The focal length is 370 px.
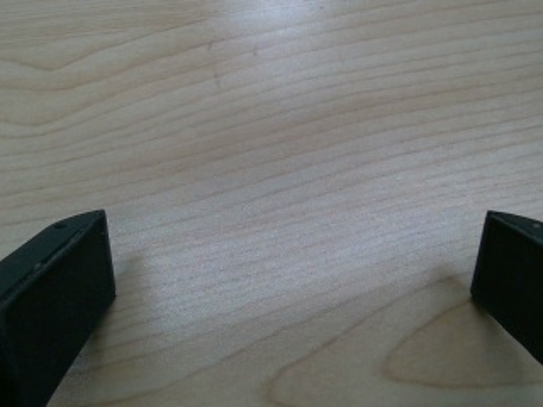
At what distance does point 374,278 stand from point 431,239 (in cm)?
2.1

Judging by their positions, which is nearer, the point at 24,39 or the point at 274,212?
the point at 274,212

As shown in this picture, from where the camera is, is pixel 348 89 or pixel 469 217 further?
pixel 348 89

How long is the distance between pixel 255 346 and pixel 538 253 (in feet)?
0.208

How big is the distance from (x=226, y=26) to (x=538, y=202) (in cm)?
12.1

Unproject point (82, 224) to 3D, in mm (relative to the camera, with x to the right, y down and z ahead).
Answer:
(-39, 4, 75)

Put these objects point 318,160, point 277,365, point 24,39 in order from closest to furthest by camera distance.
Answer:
point 277,365 < point 318,160 < point 24,39

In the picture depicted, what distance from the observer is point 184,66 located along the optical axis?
0.427ft

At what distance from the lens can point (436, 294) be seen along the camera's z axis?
3.84 inches

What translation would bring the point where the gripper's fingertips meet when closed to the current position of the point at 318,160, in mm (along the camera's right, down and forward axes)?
(8, -21, 1)

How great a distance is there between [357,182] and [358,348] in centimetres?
4.7

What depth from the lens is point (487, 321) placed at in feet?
0.312

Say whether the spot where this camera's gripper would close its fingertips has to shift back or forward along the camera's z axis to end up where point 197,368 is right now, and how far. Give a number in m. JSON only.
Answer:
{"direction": "back", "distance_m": 0.025}

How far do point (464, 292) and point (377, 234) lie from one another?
26 mm

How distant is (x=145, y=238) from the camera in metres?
0.102

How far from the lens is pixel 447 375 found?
0.089 metres

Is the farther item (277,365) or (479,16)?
(479,16)

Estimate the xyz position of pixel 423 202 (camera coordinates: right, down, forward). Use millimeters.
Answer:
(44, 0, 109)

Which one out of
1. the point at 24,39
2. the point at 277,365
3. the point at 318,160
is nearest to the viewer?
the point at 277,365

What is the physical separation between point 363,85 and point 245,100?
1.63 inches

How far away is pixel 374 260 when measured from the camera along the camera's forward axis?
10.1 cm

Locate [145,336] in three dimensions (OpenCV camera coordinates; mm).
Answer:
(-32, 33, 91)

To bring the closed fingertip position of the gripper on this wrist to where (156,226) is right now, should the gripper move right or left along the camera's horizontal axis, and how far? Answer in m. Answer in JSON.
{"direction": "left", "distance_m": 0.038}

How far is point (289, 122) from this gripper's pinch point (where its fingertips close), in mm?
34

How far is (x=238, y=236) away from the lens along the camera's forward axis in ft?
0.338

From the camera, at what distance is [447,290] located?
9.8 cm

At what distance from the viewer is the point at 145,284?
0.097 m
